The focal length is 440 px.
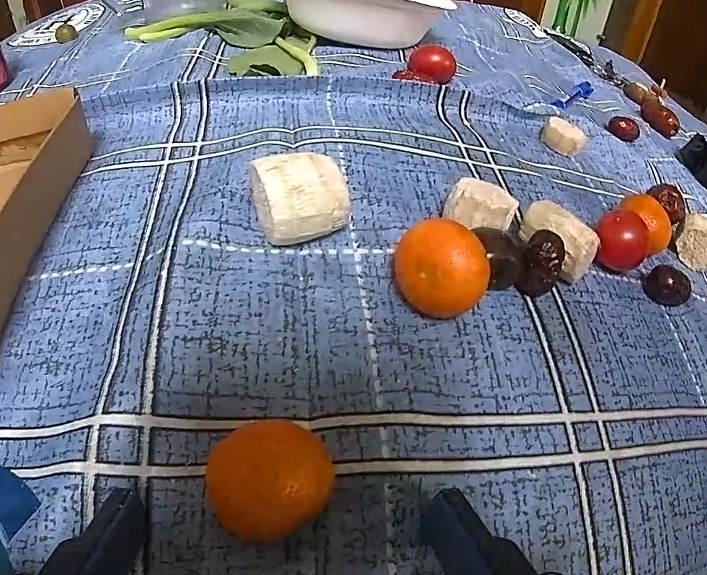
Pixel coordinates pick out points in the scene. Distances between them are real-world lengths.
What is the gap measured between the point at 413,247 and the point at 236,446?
0.283ft

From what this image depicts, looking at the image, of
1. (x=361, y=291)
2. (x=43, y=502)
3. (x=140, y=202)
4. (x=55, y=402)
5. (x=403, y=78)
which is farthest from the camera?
(x=403, y=78)

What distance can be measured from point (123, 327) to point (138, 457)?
4.8cm

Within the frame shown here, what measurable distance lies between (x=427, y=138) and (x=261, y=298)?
141 millimetres

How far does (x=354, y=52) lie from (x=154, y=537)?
33.6cm

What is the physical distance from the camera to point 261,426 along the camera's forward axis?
9.7cm

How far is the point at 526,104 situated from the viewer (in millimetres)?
279

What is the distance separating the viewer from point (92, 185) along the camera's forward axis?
7.37 inches

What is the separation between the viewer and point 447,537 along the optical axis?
88mm

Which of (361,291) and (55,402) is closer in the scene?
(55,402)

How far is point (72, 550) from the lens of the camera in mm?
62

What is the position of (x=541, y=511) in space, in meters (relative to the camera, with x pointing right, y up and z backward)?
(0.061, -0.065, -0.115)

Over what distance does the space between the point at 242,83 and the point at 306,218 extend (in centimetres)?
13.2

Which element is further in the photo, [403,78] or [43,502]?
[403,78]

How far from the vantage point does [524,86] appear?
12.45 inches

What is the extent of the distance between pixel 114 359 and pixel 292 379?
5.9 cm

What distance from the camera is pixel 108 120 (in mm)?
223

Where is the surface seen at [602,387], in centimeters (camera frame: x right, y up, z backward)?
(9.7, -3.3, -14.8)

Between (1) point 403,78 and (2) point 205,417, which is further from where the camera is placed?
(1) point 403,78

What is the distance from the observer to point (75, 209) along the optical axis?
0.176 m

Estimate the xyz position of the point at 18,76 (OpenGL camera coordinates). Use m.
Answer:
(-0.297, 0.223, -0.297)

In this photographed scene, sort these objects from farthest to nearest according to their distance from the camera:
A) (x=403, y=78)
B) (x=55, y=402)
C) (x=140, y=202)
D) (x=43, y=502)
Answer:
(x=403, y=78)
(x=140, y=202)
(x=55, y=402)
(x=43, y=502)

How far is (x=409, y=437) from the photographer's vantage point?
125mm
